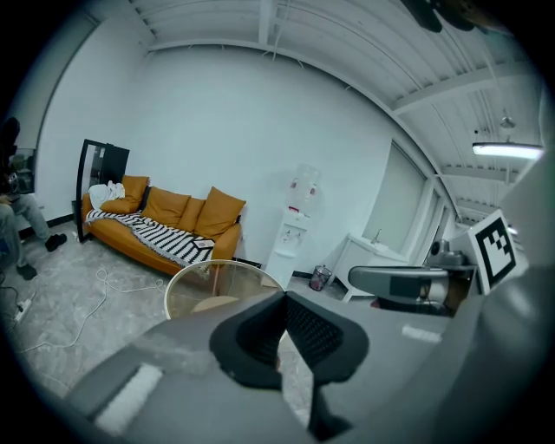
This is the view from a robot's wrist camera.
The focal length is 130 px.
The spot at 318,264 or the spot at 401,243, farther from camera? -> The spot at 401,243, by depth.
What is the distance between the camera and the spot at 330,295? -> Estimated at 4.7ft.
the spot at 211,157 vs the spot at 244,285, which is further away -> It's the spot at 211,157.
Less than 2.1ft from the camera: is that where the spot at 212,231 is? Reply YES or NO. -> NO.
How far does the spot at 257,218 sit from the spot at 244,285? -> About 2.4ft, straight-line.
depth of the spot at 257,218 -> Close to 4.5ft.
